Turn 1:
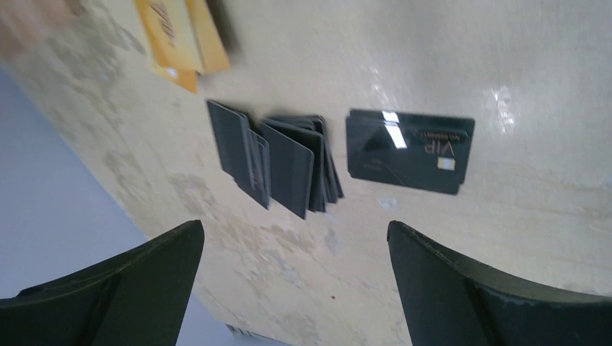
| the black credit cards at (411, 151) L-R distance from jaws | 81 mm right. |
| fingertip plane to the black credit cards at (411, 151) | 83 mm. |
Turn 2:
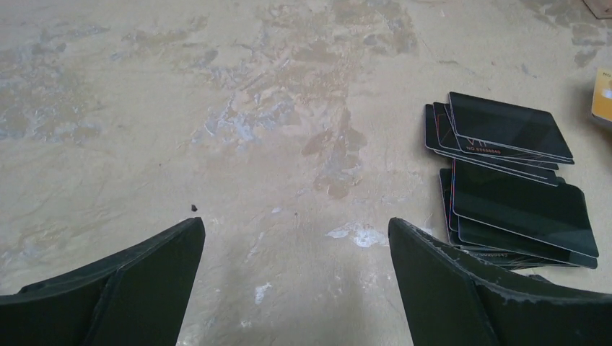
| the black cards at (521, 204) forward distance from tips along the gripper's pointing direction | 34 mm. |
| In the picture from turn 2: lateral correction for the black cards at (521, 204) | Right. |
